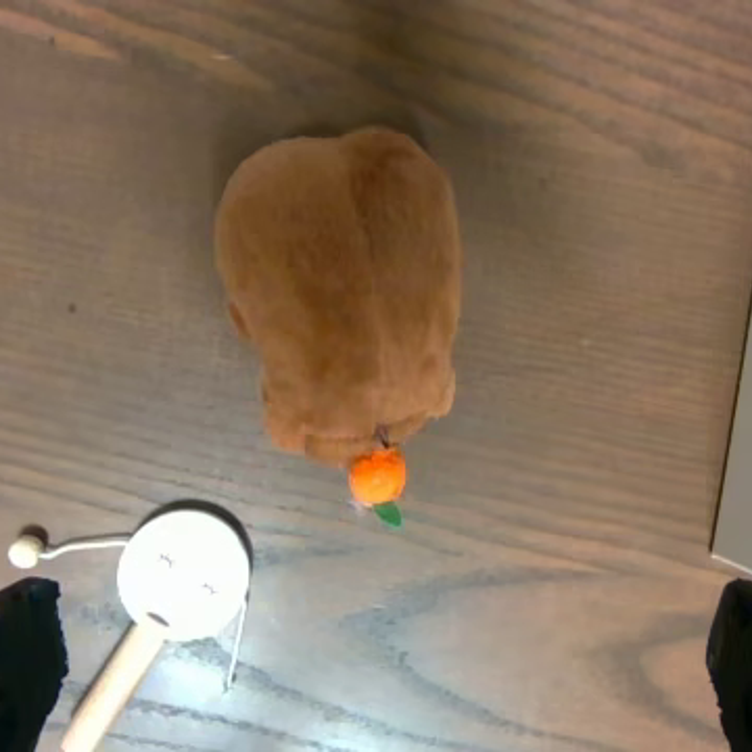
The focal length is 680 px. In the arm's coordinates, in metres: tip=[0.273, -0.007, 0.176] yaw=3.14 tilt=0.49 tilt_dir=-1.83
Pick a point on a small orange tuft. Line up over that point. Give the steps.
Small orange tuft: at (379, 471)
Spot straight below the gripper: (312, 467)
Offset right in the picture ≈ 0.020 m
Offset up in the picture ≈ 0.004 m
Picture right, in the arm's axes = (cos(yaw), sin(yaw)) = (cos(3.14), sin(3.14)) = (-1.000, 0.002)
Picture up, in the arm's axes = (-sin(yaw), cos(yaw)) = (-0.002, -1.000)
Move = offset right × picture right + offset up × picture up = 0.020 × (-1.000, 0.002) + 0.004 × (-0.002, -1.000) = (-0.020, -0.004) m
New position = tip + move = (0.273, -0.007) + (-0.020, -0.004) = (0.253, -0.011) m
Distance to move = √((-0.020)² + (-0.004)²) = 0.02040 m
Already lined up (within 0.02 m)? 0.02040 ≥ 0.02, so no
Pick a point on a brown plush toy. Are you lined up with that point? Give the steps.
Brown plush toy: at (337, 232)
Spot straight below the gripper: (312, 467)
Offset right in the picture ≈ 0.002 m
Offset up in the picture ≈ 0.077 m
Picture right, in the arm's axes = (cos(yaw), sin(yaw)) = (cos(3.14), sin(3.14)) = (-1.000, 0.002)
Picture up, in the arm's axes = (-sin(yaw), cos(yaw)) = (-0.002, -1.000)
Move = offset right × picture right + offset up × picture up = 0.002 × (-1.000, 0.002) + 0.077 × (-0.002, -1.000) = (-0.002, -0.077) m
New position = tip + move = (0.273, -0.007) + (-0.002, -0.077) = (0.271, -0.084) m
Distance to move = √((-0.002)² + (-0.077)²) = 0.077 m
Lined up (within 0.02 m)? 0.077 ≥ 0.02, so no
